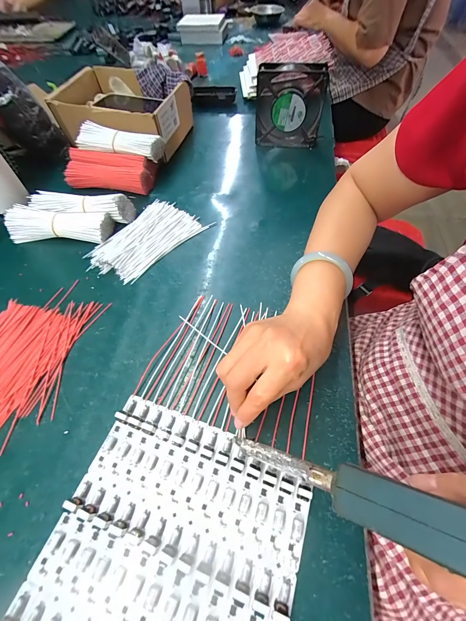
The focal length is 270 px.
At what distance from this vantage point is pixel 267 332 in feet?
0.74

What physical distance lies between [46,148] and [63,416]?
0.54m

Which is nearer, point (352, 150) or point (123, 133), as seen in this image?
point (123, 133)

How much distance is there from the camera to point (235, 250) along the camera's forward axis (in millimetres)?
395

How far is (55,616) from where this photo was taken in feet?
0.64

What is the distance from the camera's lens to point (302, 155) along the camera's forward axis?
1.752 ft

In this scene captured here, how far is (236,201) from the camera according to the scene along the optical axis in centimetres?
45.3

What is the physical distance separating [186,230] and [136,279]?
4.40 inches

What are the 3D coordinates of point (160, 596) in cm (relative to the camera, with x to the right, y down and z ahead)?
(-5.3, 21.1, 19.8)

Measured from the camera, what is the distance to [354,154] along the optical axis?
1.10m

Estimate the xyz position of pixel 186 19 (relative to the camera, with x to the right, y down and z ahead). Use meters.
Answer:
(-0.186, -1.164, 1.078)

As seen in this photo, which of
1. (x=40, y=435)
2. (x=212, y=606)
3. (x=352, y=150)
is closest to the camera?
(x=212, y=606)

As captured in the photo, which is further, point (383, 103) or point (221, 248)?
point (383, 103)

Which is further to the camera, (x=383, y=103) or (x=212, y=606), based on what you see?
(x=383, y=103)

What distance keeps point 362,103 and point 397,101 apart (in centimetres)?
11.6

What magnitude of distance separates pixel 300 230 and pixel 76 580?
1.463 feet

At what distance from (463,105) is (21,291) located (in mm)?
507

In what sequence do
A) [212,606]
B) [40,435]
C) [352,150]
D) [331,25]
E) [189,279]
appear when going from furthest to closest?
1. [352,150]
2. [331,25]
3. [189,279]
4. [40,435]
5. [212,606]

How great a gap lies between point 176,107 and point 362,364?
56.7cm

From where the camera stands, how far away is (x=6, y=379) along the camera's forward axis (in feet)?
0.97

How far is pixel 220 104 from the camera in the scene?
0.64 metres

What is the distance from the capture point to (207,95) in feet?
2.12

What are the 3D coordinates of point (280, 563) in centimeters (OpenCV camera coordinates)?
(3.7, 19.6, 20.7)
